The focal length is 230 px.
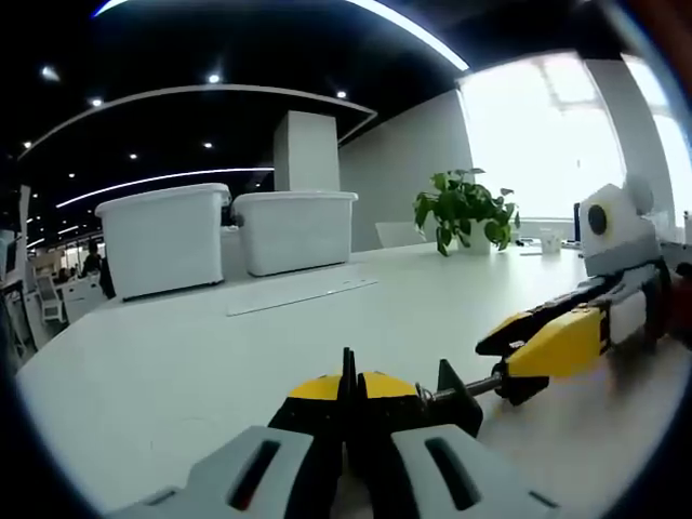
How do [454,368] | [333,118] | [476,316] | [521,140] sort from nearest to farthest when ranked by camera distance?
[454,368], [476,316], [521,140], [333,118]

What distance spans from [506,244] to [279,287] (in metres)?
0.787

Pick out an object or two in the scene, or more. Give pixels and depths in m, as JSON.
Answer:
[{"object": "white desk", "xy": [216, 357], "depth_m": 0.185}, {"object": "flat pale strip", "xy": [303, 294], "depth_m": 0.411}, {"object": "clamp fixture", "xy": [454, 396], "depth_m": 0.081}, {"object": "potted plant", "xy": [466, 205], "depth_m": 0.710}, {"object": "threaded rod", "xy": [475, 387], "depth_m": 0.085}]

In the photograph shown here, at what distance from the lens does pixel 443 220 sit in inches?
30.81

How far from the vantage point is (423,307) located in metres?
0.295

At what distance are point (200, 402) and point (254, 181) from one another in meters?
5.870

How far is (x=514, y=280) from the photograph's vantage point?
36.0cm

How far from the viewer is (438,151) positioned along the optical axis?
2.461m

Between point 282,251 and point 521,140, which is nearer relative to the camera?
point 282,251

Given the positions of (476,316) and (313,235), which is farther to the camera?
(313,235)

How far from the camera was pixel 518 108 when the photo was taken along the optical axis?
146.1 centimetres

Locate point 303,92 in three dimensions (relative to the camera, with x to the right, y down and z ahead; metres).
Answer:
(-0.648, -2.212, 2.291)

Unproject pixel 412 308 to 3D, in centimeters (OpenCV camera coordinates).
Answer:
(8.0, 6.1, 29.5)

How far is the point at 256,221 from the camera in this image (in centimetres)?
59.4

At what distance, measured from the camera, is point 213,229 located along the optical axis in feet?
1.730

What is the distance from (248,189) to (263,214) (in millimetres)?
5331

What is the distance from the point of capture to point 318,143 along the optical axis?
280.1cm

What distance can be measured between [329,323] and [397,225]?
129.7 cm
